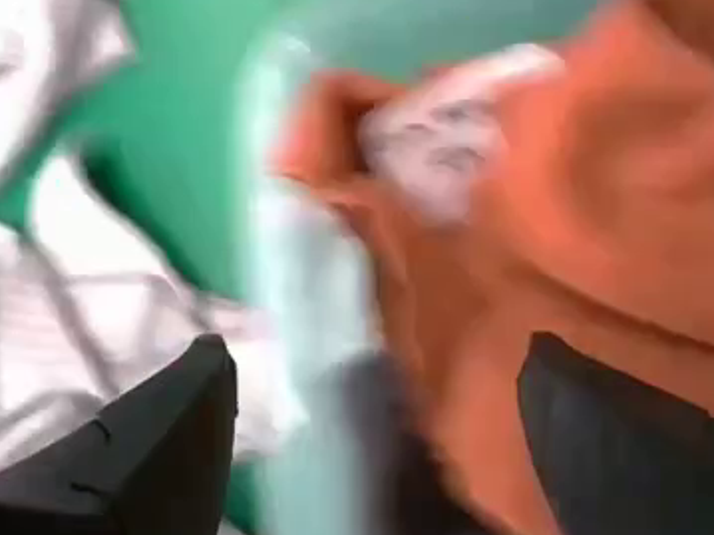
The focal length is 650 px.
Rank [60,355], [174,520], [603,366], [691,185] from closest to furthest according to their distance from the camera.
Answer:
[174,520] < [603,366] < [691,185] < [60,355]

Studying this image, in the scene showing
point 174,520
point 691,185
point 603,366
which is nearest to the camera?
point 174,520

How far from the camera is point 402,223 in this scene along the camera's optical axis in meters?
0.14

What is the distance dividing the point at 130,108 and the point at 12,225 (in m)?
0.09

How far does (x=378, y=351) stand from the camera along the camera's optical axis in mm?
142

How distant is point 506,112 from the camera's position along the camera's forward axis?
141 mm

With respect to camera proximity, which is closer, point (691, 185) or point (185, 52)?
point (691, 185)

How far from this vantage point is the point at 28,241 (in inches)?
12.65

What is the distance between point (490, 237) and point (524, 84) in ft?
0.11

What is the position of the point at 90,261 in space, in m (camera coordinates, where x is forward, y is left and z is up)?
(0.307, 0.131, 0.003)

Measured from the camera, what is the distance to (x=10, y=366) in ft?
0.91

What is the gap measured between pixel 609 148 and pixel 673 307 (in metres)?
0.03

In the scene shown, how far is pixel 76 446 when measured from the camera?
0.07 m

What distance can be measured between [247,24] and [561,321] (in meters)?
0.26

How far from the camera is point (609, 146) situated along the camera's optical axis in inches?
5.04

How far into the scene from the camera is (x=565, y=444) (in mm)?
91

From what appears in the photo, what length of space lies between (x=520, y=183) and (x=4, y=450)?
8.00 inches

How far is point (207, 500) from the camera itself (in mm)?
85

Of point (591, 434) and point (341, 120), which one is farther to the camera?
point (341, 120)

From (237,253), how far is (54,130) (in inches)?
5.29

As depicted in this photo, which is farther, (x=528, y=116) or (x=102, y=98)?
(x=102, y=98)

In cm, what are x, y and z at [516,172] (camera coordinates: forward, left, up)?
(13.7, -3.3, 2.0)

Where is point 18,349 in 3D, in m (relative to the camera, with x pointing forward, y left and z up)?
(0.281, 0.153, -0.037)
